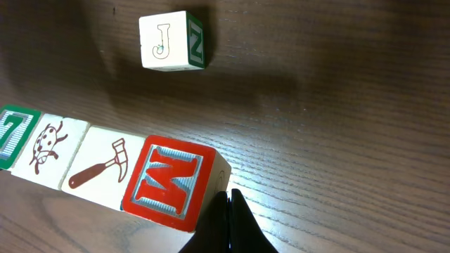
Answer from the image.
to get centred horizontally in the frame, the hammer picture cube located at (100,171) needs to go right.
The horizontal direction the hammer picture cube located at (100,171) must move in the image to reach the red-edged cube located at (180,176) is right.
